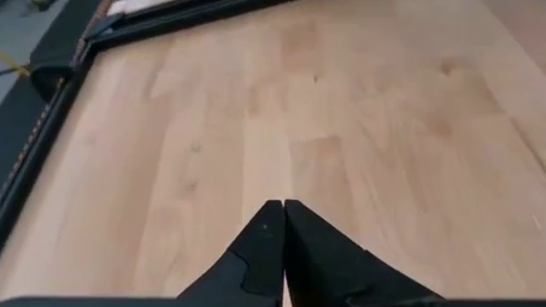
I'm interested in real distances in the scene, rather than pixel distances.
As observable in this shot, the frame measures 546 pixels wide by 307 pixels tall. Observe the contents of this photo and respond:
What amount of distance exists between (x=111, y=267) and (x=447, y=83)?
0.356 m

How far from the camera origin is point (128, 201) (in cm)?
38.1

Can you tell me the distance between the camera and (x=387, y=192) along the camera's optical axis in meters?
0.322

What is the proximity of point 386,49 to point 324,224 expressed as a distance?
39.4 cm

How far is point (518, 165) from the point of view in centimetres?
31.1

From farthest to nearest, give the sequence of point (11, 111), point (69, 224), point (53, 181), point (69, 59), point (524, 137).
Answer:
point (11, 111)
point (69, 59)
point (53, 181)
point (69, 224)
point (524, 137)

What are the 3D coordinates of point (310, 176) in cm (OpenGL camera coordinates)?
(3.2, -2.0, -35.1)

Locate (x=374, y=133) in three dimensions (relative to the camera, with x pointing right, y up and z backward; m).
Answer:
(0.093, 0.019, -0.368)

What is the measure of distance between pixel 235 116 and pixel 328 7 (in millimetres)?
221

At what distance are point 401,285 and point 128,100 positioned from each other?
49.7cm

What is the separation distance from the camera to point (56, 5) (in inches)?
130.61

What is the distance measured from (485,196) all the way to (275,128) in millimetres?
195

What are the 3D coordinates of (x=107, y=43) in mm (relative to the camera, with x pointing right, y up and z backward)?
(-265, 176, -609)

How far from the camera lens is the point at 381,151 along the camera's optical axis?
0.352 m

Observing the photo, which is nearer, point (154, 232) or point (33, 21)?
point (154, 232)

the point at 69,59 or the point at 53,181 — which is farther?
the point at 69,59

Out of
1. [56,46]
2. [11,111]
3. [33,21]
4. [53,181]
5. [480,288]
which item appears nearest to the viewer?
[480,288]

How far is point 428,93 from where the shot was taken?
385 mm

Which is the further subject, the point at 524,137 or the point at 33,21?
the point at 33,21

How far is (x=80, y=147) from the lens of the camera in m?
0.460

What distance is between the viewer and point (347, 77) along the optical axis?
1.406ft

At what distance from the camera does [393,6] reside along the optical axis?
49.8 cm

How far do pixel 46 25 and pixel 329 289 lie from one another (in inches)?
145.40
